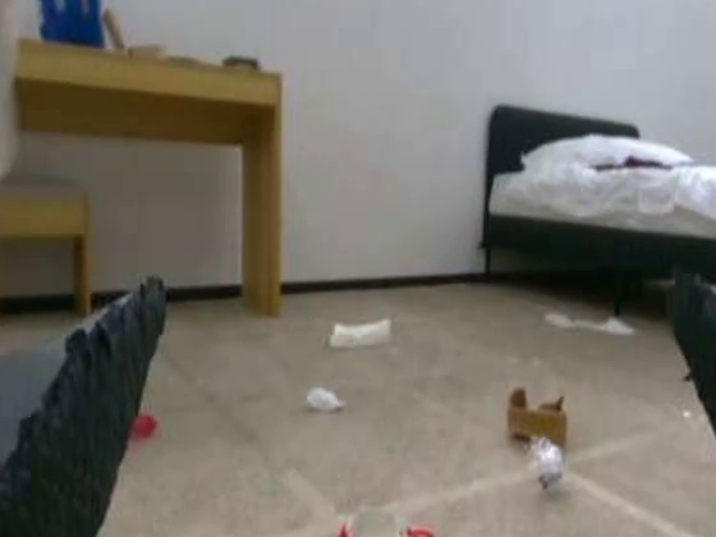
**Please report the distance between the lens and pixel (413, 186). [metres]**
3.5

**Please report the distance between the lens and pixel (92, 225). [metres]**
2.7

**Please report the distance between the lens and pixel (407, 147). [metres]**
3.5

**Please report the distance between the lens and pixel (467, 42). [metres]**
3.7

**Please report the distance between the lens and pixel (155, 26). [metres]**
2.8

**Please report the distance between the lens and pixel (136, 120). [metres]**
2.7

